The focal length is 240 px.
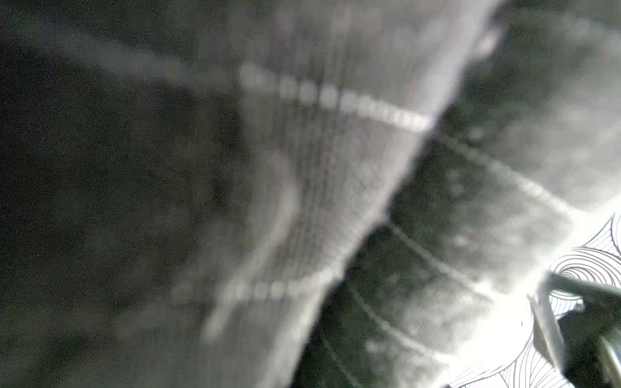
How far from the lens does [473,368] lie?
633mm

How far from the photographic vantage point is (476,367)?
628mm

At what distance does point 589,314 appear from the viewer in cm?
16.2

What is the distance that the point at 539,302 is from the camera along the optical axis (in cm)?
15.4

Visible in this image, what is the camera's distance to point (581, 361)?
6.31 inches

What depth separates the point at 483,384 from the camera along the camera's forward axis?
621mm
